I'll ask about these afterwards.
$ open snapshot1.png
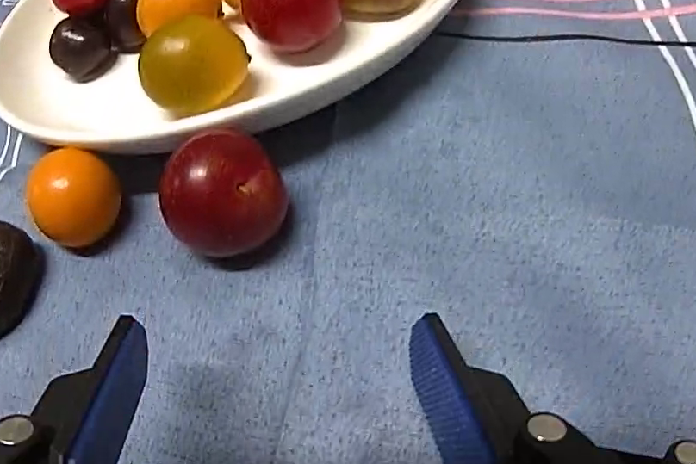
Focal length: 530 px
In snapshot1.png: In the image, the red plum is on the left.
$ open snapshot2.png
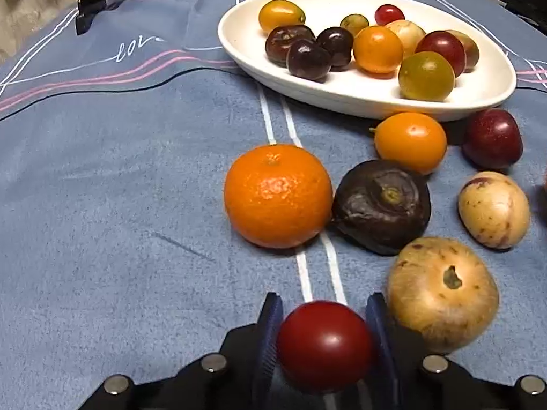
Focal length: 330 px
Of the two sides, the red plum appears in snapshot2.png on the right.
